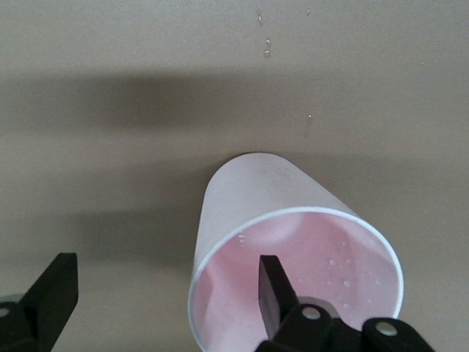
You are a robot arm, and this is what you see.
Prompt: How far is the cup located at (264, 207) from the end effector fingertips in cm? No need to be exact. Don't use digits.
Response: six centimetres

